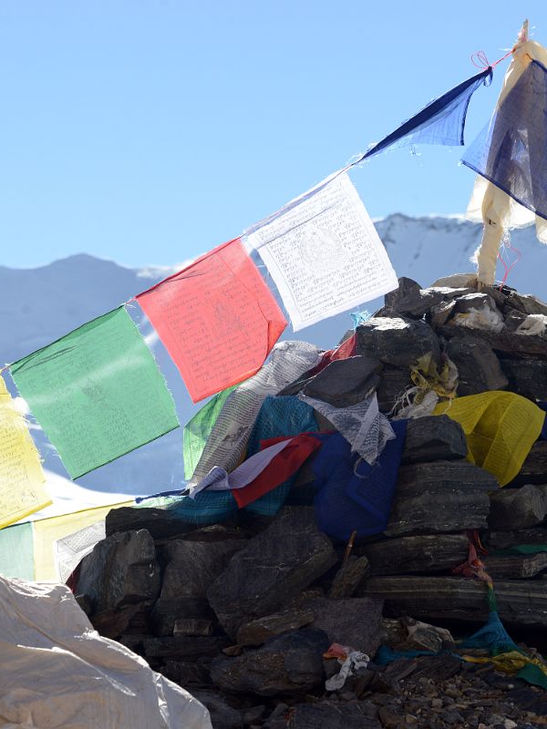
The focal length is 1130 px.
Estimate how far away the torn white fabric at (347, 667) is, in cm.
707.8
